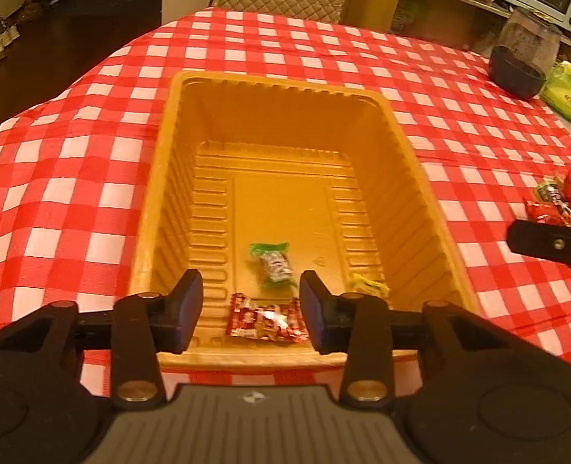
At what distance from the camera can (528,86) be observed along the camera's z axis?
2.003 feet

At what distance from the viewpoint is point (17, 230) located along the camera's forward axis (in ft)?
0.917

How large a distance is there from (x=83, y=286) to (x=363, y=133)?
0.297 meters

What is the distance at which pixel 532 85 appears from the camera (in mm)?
607

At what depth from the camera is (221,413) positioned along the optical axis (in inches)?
2.31

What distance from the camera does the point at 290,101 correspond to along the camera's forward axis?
0.367 metres

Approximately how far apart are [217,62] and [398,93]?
0.261 meters

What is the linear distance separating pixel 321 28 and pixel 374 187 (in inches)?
16.80

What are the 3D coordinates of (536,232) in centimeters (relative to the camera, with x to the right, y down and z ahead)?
(13.5, 0.5, 18.0)

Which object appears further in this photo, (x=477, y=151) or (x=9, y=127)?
(x=477, y=151)

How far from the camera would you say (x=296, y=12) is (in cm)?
113.4

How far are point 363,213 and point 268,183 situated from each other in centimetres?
9.4

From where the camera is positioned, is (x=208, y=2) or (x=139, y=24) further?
(x=139, y=24)

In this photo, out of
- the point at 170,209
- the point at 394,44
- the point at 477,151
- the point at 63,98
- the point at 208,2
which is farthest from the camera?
the point at 208,2

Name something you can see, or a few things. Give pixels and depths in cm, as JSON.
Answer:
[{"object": "dark jar", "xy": [521, 61], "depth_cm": 58.5}, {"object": "red packet", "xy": [263, 321], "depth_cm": 26.0}, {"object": "green packet", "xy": [274, 266], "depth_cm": 28.9}, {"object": "orange plastic tray", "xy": [169, 166], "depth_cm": 26.7}, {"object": "red-checked tablecloth", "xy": [53, 187], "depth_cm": 30.6}]

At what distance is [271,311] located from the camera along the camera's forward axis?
26.8 cm

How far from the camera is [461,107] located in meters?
0.548

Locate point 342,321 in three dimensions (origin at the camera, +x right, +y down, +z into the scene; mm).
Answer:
(15, 24, 102)
